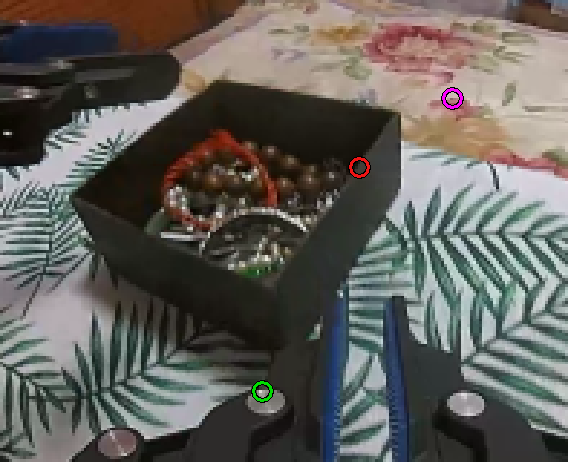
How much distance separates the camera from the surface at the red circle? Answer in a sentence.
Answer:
It's about 21.2 cm away.
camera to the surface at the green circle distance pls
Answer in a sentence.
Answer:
It's about 8.6 cm away.
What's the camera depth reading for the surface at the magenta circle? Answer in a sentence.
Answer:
It's about 88.8 cm away.
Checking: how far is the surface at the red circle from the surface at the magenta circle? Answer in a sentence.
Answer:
The distance is about 77.7 cm.
